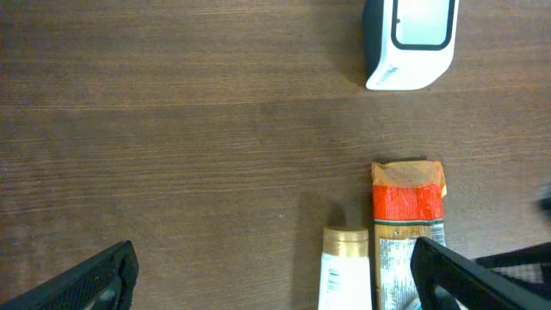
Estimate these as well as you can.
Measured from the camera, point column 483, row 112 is 39 cm away.
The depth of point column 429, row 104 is 38 cm.
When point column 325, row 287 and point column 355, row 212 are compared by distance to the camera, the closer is point column 325, row 287.
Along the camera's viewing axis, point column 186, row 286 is 31 cm out.
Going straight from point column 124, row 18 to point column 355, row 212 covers 37 cm.
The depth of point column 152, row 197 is 31 cm.
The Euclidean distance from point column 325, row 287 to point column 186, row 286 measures 15 cm.
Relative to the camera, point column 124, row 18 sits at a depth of 34 cm.
